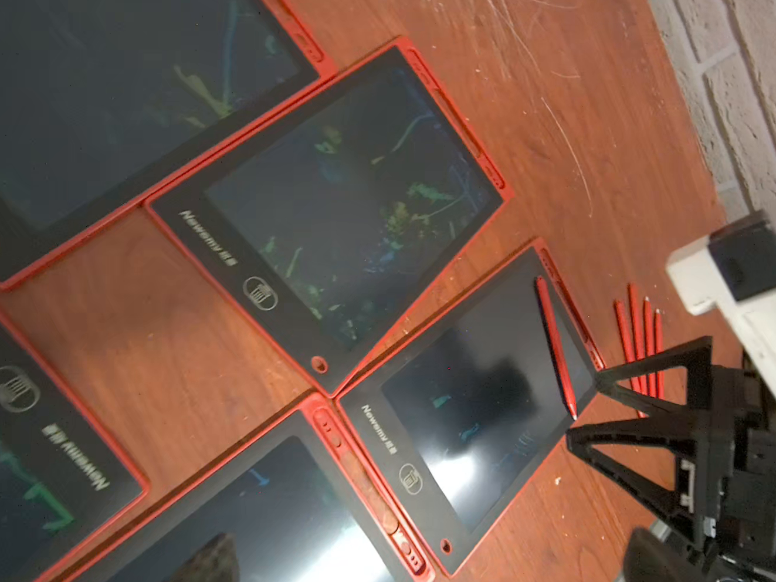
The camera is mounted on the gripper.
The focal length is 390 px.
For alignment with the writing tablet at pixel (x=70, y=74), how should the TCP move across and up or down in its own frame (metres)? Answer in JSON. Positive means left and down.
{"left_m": 0.188, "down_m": -0.101}

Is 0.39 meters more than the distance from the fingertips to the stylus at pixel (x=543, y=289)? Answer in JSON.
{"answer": true}

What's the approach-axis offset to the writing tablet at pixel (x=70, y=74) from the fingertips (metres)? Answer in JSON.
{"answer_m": 0.172}

